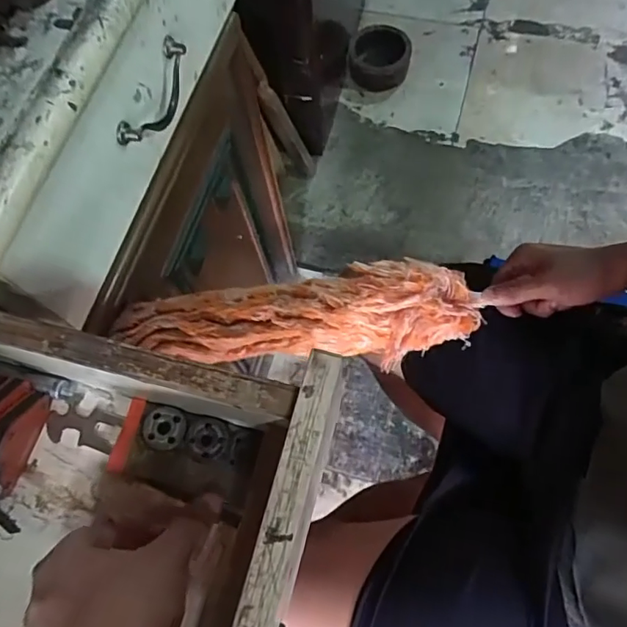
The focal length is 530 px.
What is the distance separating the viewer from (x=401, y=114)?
1363mm

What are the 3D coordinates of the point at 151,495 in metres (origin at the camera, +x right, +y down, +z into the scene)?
(-0.109, 0.123, 0.358)

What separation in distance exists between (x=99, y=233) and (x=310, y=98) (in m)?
0.849

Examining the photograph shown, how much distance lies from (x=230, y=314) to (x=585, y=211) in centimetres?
107.1

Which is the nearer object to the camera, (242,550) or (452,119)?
(242,550)

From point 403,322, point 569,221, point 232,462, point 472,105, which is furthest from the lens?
point 472,105

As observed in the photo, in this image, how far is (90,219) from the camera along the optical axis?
408 millimetres

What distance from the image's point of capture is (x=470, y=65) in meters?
1.412

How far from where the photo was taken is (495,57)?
4.649 ft

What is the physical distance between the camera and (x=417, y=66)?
1401mm

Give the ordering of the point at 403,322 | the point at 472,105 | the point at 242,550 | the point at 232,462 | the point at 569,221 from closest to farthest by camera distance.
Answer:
the point at 242,550, the point at 232,462, the point at 403,322, the point at 569,221, the point at 472,105

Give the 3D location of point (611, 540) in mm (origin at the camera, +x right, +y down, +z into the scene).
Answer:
(188, 143, 333)

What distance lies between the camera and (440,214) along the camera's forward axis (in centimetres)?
124.4

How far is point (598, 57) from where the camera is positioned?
1.406 metres

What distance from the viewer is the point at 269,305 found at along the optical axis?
1.576 feet

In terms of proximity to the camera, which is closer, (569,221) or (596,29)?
(569,221)

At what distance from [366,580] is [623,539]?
0.261m

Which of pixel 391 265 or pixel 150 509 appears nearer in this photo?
pixel 150 509

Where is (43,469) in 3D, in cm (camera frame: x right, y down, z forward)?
(-18.7, 10.8, 36.7)

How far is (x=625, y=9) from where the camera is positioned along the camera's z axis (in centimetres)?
146.1

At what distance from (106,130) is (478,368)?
0.428m

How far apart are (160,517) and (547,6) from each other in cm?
169.0

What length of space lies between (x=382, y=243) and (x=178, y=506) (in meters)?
0.993
